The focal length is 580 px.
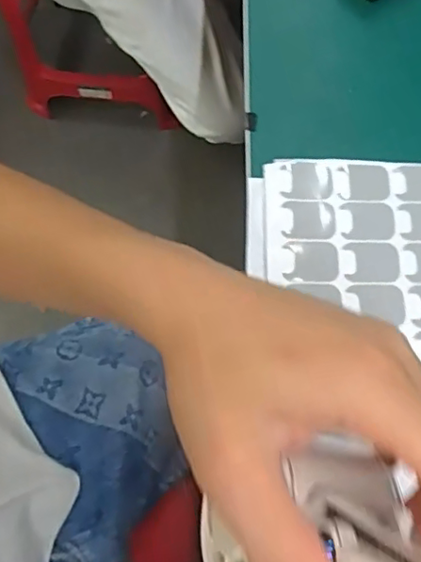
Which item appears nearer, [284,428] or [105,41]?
[284,428]

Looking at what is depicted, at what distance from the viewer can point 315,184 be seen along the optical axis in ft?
1.179

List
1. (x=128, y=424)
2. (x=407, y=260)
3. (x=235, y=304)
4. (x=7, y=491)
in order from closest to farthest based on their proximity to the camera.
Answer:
1. (x=235, y=304)
2. (x=407, y=260)
3. (x=7, y=491)
4. (x=128, y=424)

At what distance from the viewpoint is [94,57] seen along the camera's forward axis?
1320 mm

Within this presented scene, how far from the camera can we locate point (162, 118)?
112.0cm

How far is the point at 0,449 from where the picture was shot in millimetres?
466

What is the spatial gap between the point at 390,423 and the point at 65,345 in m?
0.408

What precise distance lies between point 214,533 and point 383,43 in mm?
337

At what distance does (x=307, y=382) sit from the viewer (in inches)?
7.26

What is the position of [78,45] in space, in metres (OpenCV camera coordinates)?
(-0.313, -0.558, 1.316)

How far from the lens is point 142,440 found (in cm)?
52.7

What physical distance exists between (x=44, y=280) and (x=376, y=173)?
214mm

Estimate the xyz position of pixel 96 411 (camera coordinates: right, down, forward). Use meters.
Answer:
(-0.092, 0.102, 0.522)

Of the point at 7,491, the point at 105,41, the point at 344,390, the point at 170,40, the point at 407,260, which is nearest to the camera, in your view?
the point at 344,390

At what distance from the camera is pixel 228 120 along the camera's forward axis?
0.813m

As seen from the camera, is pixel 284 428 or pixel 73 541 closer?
pixel 284 428

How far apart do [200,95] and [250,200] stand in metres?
0.485

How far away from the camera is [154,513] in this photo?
1.853 feet

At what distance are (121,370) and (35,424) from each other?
0.252 feet

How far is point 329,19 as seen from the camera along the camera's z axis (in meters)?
0.404

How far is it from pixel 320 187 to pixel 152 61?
514 millimetres

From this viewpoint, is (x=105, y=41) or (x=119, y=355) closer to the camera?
(x=119, y=355)

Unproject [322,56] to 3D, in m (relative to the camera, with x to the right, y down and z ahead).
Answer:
(0.082, -0.163, 0.392)
